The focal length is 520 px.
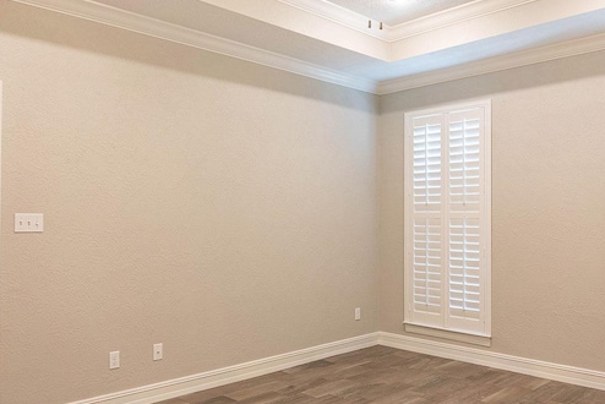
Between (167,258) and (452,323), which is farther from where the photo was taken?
(452,323)

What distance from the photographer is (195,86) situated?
4.21 m

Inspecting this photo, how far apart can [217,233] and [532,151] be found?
2.78m

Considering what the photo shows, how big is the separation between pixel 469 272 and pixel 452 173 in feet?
3.14

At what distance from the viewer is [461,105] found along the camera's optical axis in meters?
4.94

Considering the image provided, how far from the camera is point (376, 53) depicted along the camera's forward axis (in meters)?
4.73

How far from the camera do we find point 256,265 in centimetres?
457

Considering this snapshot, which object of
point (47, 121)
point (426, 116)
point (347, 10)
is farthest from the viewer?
point (426, 116)

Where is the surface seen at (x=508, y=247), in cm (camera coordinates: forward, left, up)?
(458, -185, -41)

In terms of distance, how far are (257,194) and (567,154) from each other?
2635mm

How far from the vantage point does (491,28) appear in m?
4.11

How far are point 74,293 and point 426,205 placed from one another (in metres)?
3.27

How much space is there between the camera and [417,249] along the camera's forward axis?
5308 millimetres

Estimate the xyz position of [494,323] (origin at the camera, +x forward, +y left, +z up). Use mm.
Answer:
(4658, -1746, -1110)

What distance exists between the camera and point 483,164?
15.6 feet

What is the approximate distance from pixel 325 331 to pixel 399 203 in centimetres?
154

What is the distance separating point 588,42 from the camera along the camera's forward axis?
4093 mm

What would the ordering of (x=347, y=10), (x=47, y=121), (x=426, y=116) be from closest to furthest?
1. (x=47, y=121)
2. (x=347, y=10)
3. (x=426, y=116)

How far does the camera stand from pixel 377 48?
187 inches

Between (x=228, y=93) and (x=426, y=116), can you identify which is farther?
(x=426, y=116)

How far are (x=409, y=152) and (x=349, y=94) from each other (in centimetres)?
86

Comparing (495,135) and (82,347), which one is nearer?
(82,347)

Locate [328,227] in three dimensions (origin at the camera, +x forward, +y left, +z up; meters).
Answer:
(5.17, -0.26, -0.25)
